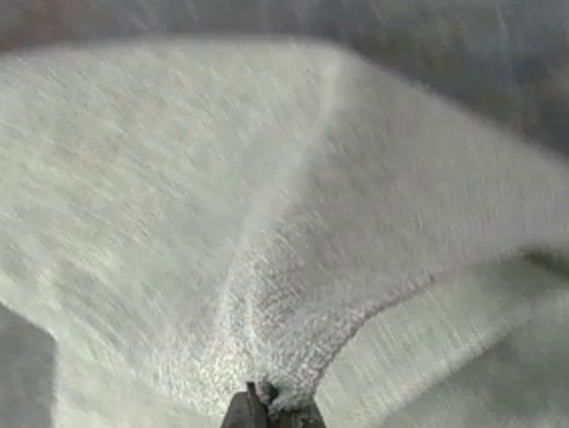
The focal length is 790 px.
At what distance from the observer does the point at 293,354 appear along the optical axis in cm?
14.1

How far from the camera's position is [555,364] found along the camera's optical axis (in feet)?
0.754

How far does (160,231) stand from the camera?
20.2 cm

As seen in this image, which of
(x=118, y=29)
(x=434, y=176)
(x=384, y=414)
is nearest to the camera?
(x=434, y=176)

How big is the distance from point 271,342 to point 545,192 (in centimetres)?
10.5

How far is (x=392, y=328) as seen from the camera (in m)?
0.237

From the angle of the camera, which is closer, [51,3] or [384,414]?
[384,414]

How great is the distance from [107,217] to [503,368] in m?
0.125

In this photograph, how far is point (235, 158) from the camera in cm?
20.8

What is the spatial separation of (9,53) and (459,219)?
25.1 centimetres

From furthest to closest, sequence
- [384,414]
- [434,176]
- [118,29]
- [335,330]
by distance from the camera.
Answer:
1. [118,29]
2. [384,414]
3. [434,176]
4. [335,330]

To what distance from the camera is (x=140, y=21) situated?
322mm

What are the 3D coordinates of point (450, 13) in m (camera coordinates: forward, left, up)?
(0.254, -0.052, 0.062)

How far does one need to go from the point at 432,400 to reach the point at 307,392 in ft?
0.395

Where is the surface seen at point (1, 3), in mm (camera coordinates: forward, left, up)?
(366, 127, 94)

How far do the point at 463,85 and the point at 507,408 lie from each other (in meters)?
0.101

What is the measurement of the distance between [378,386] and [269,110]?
0.094 meters

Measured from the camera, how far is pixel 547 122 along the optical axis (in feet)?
0.782

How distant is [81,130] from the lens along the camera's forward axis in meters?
0.211

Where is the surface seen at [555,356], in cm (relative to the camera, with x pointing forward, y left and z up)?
(23.0, -8.0, -4.2)

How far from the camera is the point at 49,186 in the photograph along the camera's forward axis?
0.684ft

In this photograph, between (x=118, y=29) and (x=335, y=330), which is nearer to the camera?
(x=335, y=330)
